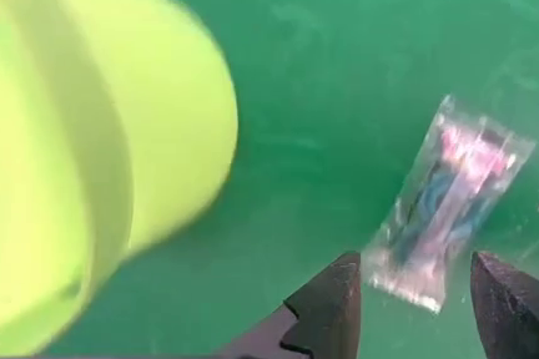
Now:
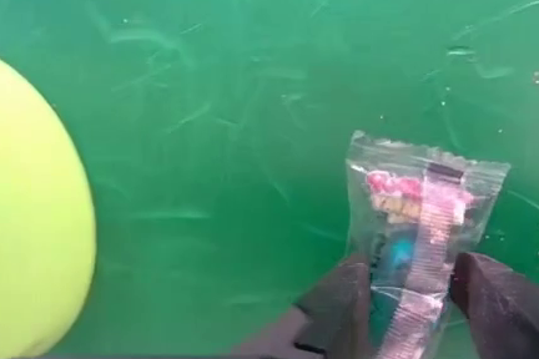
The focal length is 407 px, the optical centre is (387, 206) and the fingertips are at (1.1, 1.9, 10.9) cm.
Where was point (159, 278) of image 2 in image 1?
[272, 187]
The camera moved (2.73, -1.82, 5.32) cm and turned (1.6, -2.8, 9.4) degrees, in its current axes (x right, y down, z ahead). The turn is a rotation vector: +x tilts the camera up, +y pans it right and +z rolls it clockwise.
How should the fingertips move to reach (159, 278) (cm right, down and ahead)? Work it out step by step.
Same point in image 1: (272, 187)
Lens distortion: small
Corrected for the turn = (272, 187) rotated by (-1.6, 2.8, -9.4) degrees = (293, 216)
Parallax in x = 293 - 159 = 134 px
Pixels from centre = 293 - 387 = -94 px
Depth = (focal length * move right - pixels from centre * move ahead) / parallax = (407 * 2.73 - (-94) * 5.32) / 134 = (1111.11 - (-500.08)) / 134 = 1611.19 / 134 = 12.0 cm
Right of the camera = (x - centre x) * depth / focal length = (159 - 387) * 12.0 / 407 = -6.7 cm
Down from the camera = (y - centre y) * depth / focal length = (278 - 206) * 12.0 / 407 = 2.1 cm
From the fingertips = (right, down, depth) - fingertips = (-6.7, 2.1, 12.0) - (1.1, 1.9, 10.9) = (-7.8, 0.2, 1.1) cm
Between the fingers? no
